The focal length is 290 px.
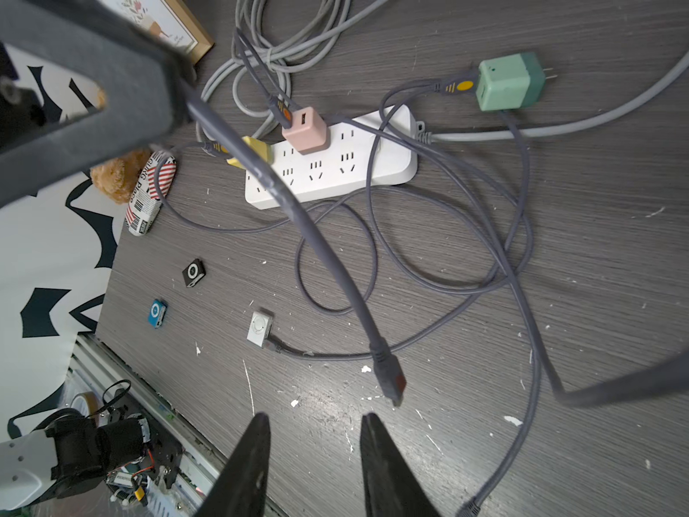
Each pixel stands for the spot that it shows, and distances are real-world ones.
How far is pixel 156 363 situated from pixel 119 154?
0.534m

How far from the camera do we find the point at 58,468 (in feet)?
1.043

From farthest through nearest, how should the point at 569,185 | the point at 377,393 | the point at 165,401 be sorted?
the point at 165,401 > the point at 377,393 > the point at 569,185

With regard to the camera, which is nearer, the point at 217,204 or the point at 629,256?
the point at 629,256

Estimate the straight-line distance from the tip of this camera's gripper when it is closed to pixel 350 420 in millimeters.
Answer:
258

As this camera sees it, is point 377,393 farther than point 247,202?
No

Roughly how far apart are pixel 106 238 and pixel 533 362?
78.9cm

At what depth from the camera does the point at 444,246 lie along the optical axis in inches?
12.08

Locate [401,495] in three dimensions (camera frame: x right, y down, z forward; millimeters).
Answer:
(12, 47, 62)

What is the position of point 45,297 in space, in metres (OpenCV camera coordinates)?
(-0.606, 0.074, 0.533)

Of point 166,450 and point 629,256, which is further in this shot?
point 166,450

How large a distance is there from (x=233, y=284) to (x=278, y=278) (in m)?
0.086

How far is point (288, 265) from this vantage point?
386 millimetres

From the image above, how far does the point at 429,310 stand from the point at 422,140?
0.165 m

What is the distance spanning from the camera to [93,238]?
1.921ft

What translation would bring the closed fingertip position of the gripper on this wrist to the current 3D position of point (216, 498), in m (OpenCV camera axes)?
(-0.019, -0.005, -0.037)

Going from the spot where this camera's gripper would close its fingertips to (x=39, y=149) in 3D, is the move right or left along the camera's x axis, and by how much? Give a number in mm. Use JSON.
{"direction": "left", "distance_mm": 63}

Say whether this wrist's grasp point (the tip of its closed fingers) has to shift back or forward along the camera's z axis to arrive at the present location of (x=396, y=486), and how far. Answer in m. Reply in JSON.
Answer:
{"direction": "back", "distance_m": 0.030}

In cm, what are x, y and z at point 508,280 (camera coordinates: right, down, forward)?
(14.5, 1.8, 27.3)

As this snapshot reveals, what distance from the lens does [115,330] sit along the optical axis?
1.787 ft

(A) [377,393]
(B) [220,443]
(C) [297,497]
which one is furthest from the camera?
(B) [220,443]

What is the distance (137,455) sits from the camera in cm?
41.6

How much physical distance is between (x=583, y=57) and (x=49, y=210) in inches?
32.43

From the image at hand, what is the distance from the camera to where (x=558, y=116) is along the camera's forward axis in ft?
0.923

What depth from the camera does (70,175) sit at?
66 millimetres

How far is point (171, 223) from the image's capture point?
0.505 metres

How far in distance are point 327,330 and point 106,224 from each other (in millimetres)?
590
